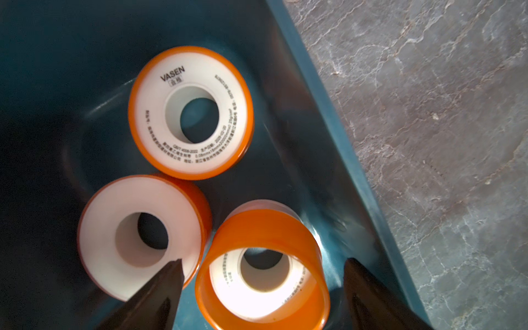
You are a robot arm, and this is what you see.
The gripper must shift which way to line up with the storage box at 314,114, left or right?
Right
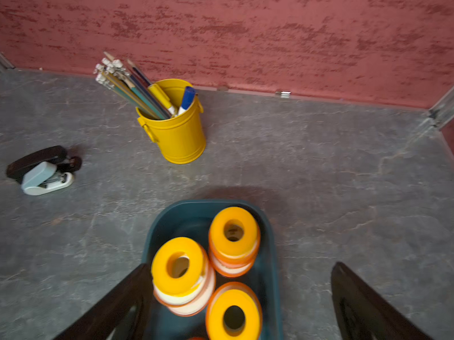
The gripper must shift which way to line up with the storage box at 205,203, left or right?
Left
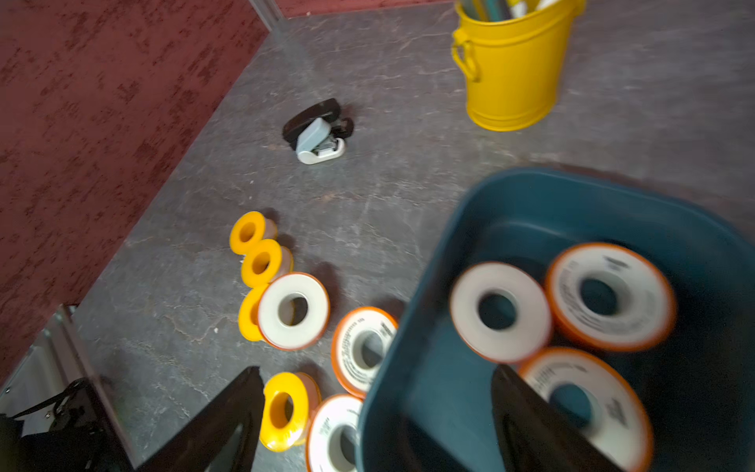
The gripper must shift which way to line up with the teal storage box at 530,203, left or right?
Right
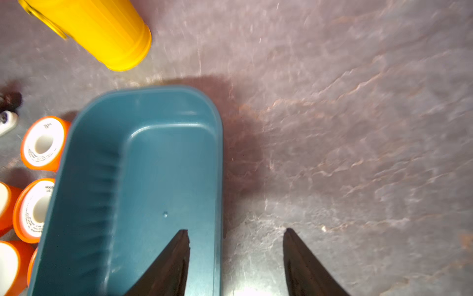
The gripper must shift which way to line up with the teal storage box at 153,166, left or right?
Left
